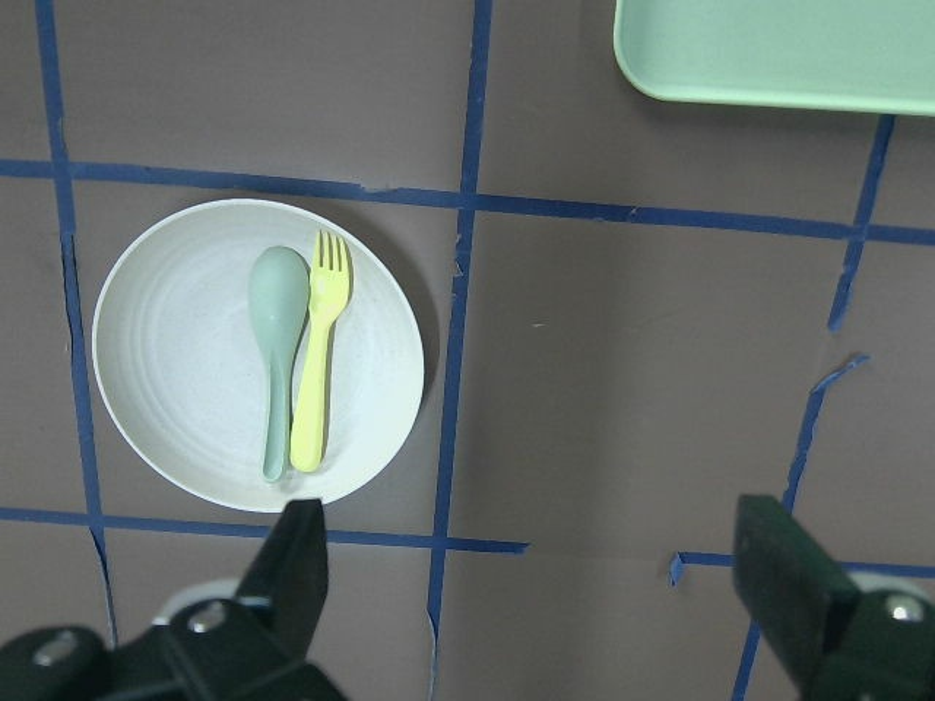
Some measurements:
The plate near (180,373) within 80 cm of the fingers' ends?
Options: No | Yes
Yes

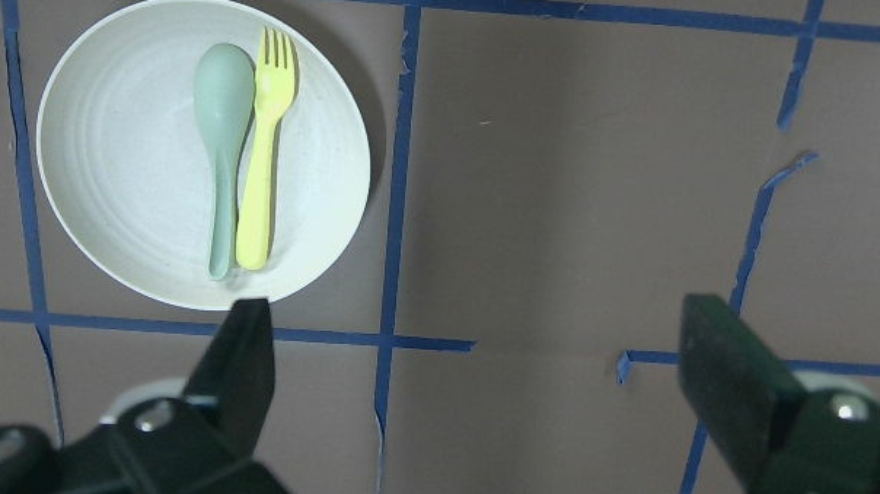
The plate near (124,168) within 70 cm of the fingers' ends?
Options: No | Yes
Yes

